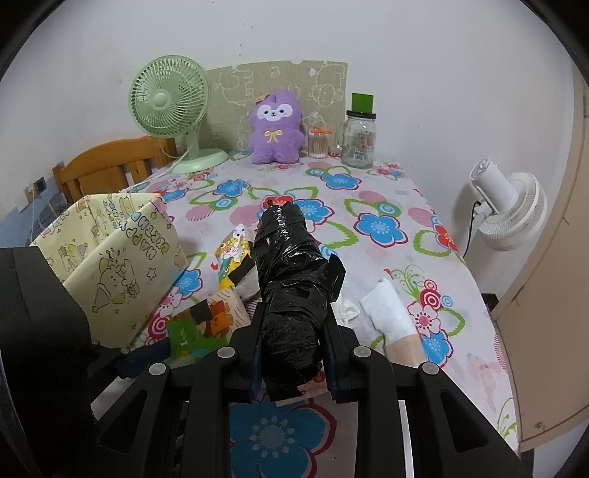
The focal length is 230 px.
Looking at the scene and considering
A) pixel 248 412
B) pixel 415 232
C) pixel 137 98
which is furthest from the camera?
pixel 137 98

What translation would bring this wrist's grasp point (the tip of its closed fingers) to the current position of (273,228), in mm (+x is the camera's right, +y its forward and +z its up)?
(-12, 1, 50)

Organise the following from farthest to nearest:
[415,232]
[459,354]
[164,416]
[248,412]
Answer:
[415,232] → [459,354] → [248,412] → [164,416]

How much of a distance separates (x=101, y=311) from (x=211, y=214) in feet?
0.789

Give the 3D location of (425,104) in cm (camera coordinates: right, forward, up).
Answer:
(38.4, 47.1, 42.9)

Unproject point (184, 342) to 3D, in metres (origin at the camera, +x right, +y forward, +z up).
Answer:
(-0.084, 0.153, -0.071)

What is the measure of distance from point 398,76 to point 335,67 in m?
0.180

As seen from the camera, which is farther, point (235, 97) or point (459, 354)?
point (235, 97)

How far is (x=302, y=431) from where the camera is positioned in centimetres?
12.2

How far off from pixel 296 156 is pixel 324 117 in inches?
6.71

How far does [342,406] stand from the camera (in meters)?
0.135

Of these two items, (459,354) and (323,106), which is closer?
(459,354)

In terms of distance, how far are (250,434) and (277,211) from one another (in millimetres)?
155

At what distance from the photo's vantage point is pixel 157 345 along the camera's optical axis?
0.142 meters

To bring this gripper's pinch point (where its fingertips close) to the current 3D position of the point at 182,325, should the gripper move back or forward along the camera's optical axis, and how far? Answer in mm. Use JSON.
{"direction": "forward", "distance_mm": 32}

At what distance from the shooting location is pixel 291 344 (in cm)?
8.4

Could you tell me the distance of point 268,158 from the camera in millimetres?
519

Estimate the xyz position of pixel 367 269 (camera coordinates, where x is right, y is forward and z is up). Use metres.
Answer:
(0.085, 0.246, -0.020)

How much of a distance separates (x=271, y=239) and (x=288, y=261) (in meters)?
0.019

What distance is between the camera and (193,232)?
0.307 meters

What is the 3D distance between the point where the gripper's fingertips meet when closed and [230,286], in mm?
72

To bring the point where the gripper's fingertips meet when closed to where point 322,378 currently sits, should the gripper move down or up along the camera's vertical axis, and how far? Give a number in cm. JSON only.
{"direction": "down", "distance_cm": 4.4}

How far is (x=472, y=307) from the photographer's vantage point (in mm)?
192

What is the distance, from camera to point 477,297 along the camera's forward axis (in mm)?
201

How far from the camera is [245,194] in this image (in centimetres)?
39.4

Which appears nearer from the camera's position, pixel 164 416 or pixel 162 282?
pixel 164 416

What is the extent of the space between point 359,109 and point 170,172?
0.514m
